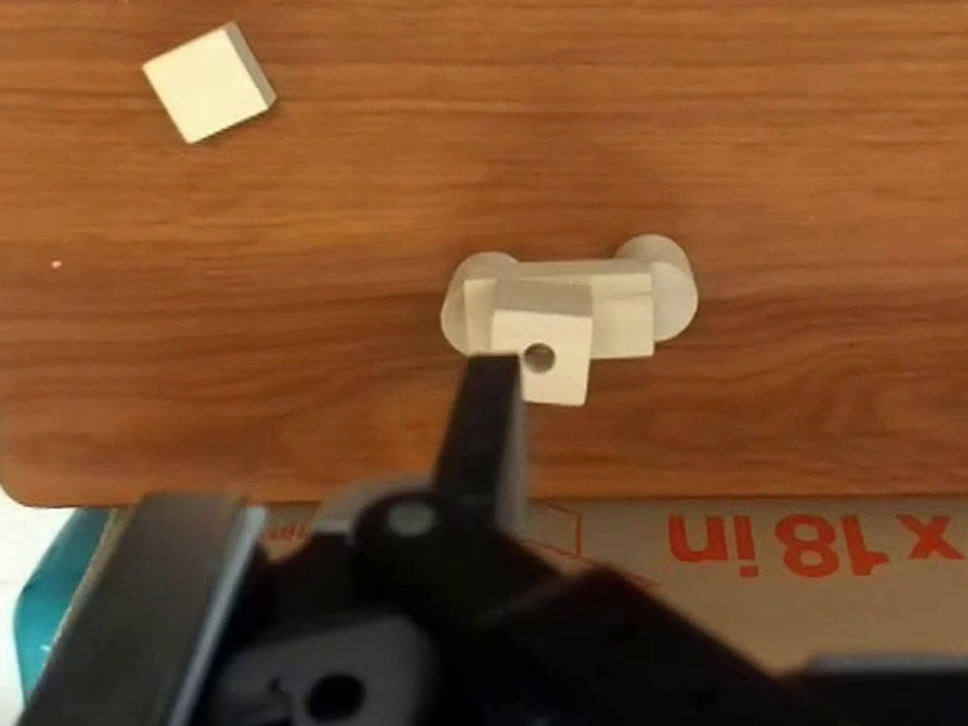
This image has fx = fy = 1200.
[INFO] camera range to the square block located at (211, 84): 390 mm
[INFO] the square block located at (211, 84) breadth: 34 mm
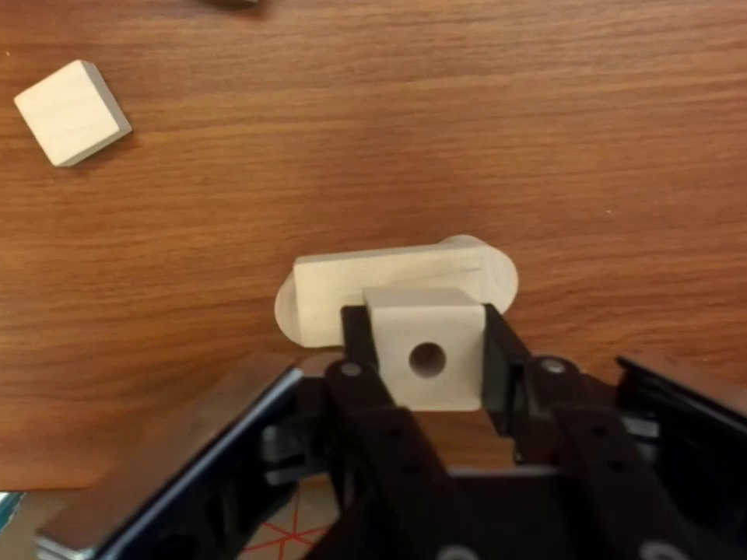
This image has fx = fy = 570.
[INFO] camera range to the square block located at (68, 106): 216 mm
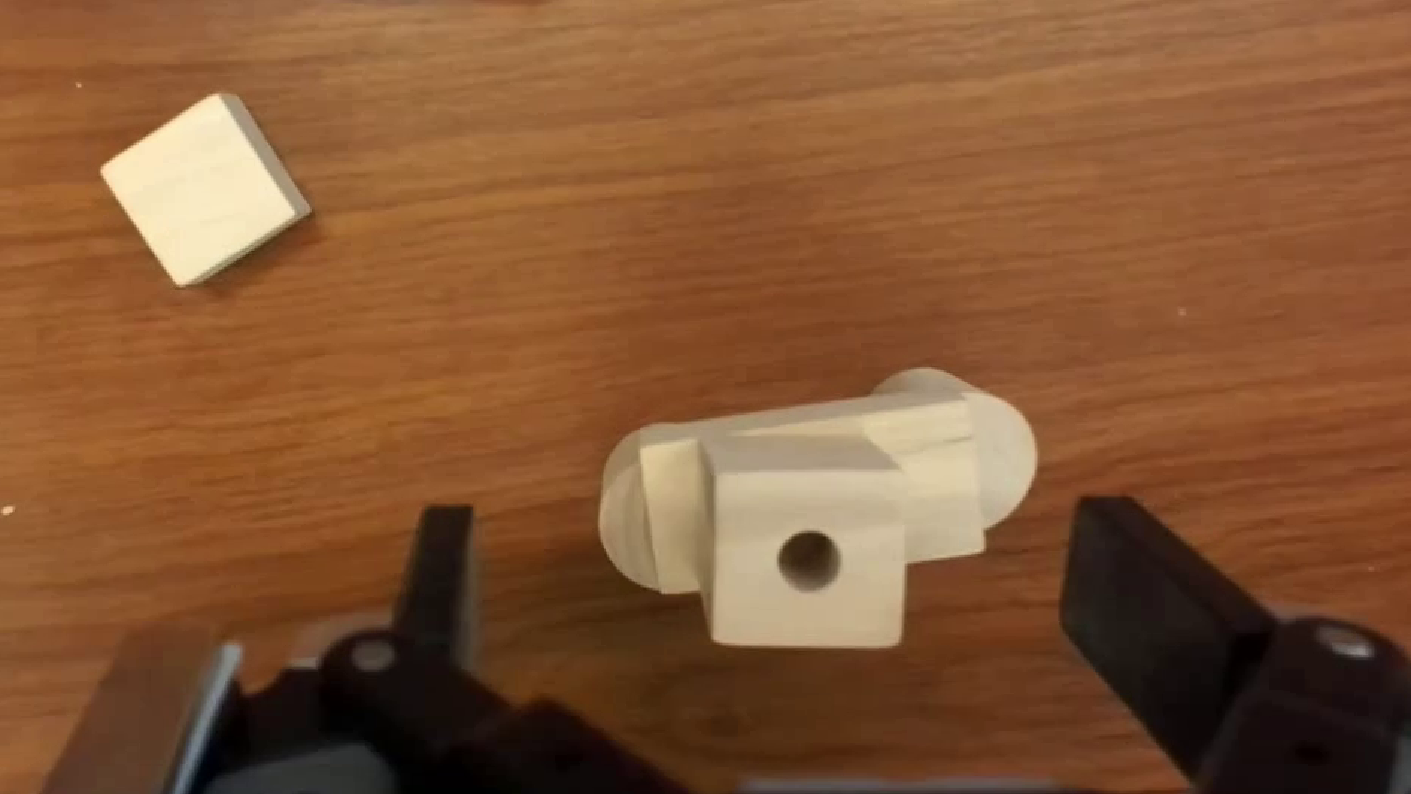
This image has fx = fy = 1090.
[INFO] camera range to the square block located at (205, 188): 228 mm
